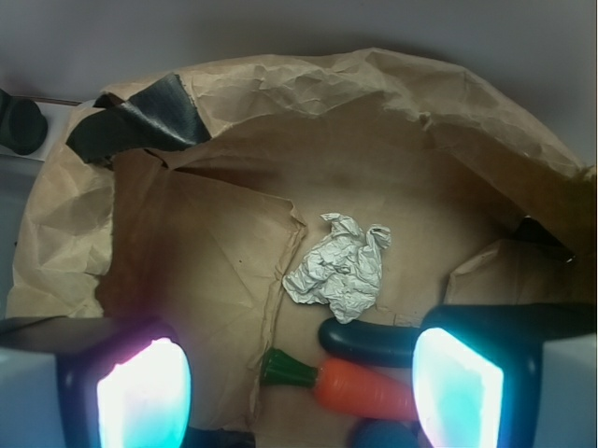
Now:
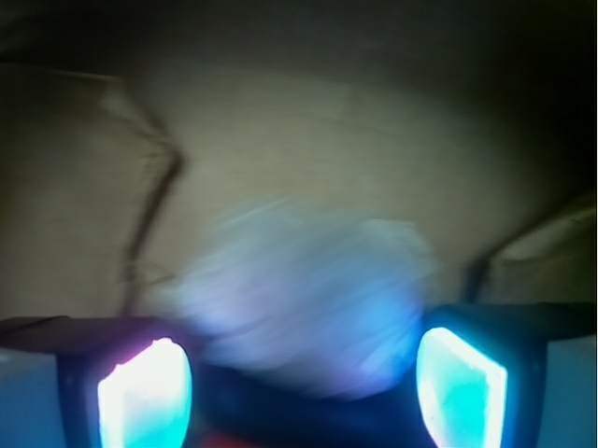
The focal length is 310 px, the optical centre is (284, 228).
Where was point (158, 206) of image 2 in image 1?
[295, 254]
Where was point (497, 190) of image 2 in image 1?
[452, 243]
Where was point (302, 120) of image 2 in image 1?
[361, 213]
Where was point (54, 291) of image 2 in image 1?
[242, 297]
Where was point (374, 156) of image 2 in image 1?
[394, 228]
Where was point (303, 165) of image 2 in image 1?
[362, 233]
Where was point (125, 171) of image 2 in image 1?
[281, 237]
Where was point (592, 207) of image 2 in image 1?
[500, 249]
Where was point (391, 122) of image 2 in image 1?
[402, 213]
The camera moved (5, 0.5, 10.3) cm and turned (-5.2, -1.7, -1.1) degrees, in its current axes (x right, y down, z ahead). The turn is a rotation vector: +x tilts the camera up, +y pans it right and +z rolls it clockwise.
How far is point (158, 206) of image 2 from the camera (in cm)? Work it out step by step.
In image 1: (295, 254)
Lens distortion: small
With the camera's turn undone = (295, 254) rotated by (5.2, 1.7, 1.1) degrees = (304, 226)
Parallax in x = 304 - 158 = 146 px
Pixels from centre = 304 - 284 = 20 px
Depth = (focal length · move right - pixels from centre · move ahead) / parallax = (310 · 5 - 20 · 10.3) / 146 = (1550 - 206) / 146 = 1344 / 146 = 9.2 cm
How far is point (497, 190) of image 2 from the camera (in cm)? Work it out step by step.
In image 1: (452, 243)
Lens distortion: too large to triangulate
Estimated depth ≈ 9.0 cm
